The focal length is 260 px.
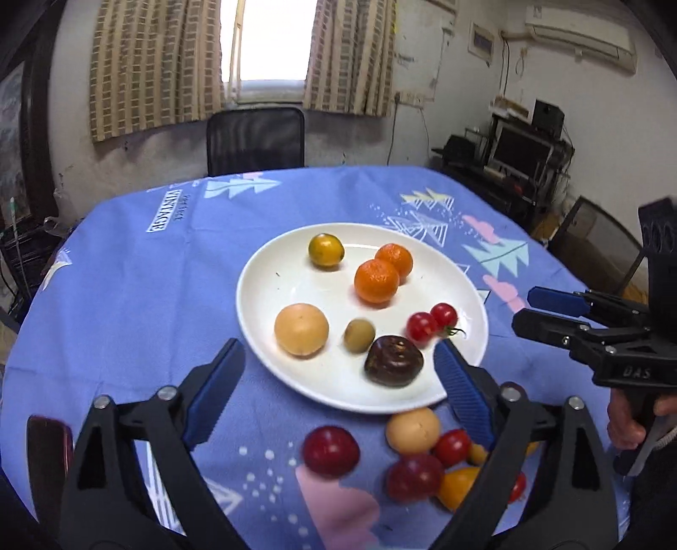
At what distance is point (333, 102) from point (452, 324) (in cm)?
116.7

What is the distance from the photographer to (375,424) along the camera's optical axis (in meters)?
0.177

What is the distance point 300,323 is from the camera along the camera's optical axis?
0.668 ft

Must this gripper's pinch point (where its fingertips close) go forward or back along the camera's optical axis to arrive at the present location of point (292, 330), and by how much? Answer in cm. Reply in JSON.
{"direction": "forward", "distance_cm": 7.0}

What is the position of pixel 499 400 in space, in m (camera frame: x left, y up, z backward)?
(-0.052, -0.042, -0.064)

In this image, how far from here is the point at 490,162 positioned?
151.9 centimetres

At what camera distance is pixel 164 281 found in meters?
0.264

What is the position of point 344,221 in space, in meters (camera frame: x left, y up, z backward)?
(-0.010, 0.078, -0.426)

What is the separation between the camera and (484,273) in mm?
350

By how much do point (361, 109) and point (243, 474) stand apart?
1.332 metres

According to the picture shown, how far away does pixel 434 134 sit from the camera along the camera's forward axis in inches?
57.14

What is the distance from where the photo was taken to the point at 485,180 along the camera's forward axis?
124.2 centimetres

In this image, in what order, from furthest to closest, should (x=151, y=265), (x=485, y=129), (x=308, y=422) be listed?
(x=485, y=129), (x=151, y=265), (x=308, y=422)

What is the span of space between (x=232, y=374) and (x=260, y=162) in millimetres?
1085

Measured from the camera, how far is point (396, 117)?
4.330ft

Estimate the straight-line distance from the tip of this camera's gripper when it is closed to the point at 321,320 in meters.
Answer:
0.084

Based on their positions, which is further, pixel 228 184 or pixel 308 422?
pixel 228 184

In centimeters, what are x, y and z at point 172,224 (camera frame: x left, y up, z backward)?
(27.5, 7.4, -36.3)

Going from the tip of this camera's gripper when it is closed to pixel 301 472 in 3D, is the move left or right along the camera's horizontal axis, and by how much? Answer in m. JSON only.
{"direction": "left", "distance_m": 0.026}

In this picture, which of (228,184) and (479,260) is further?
(228,184)

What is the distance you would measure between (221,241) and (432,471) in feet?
1.170

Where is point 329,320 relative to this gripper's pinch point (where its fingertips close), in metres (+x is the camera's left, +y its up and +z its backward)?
(0.009, -0.016, -0.122)

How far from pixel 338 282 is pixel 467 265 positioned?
0.205 meters

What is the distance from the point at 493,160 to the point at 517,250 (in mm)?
1524

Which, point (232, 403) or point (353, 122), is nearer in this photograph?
point (232, 403)

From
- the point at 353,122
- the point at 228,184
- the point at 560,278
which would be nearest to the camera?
the point at 560,278

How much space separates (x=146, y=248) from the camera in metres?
0.305
